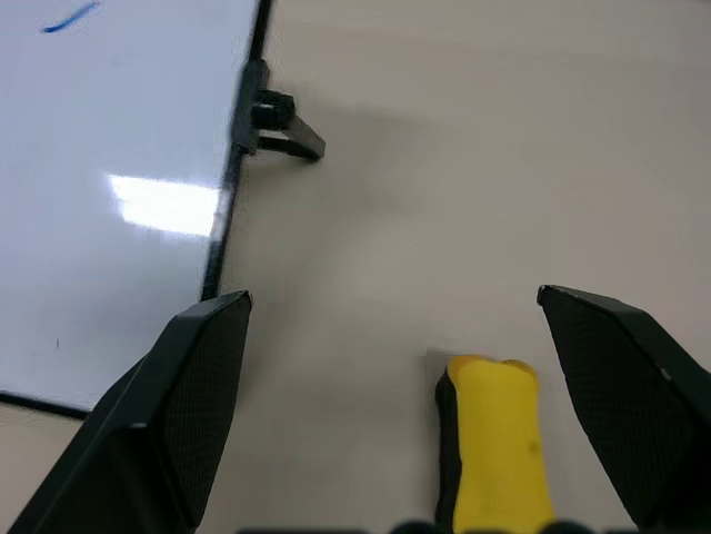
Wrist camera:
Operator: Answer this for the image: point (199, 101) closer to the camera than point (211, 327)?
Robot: No.
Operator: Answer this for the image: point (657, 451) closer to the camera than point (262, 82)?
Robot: Yes.
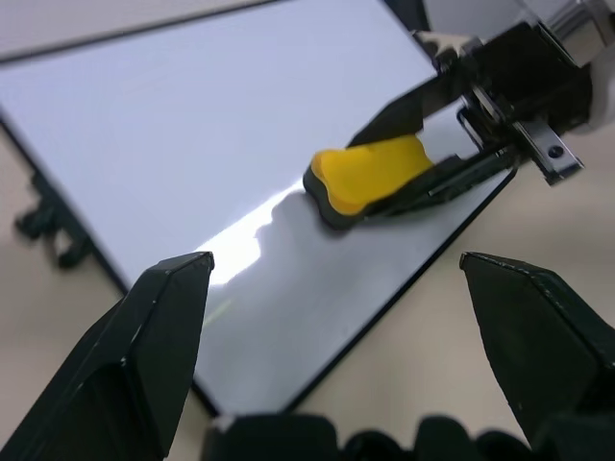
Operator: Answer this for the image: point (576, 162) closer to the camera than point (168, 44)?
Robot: Yes.
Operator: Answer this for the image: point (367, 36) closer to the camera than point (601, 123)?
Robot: No.
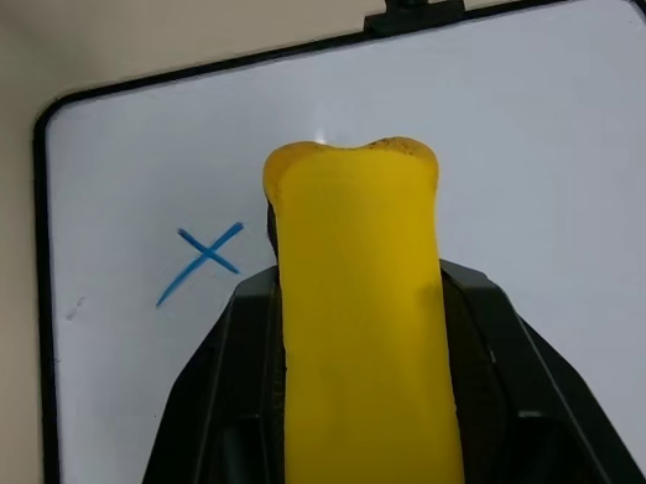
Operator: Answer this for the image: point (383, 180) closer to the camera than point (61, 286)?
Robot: Yes.
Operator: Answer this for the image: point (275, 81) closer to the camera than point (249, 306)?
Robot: No.
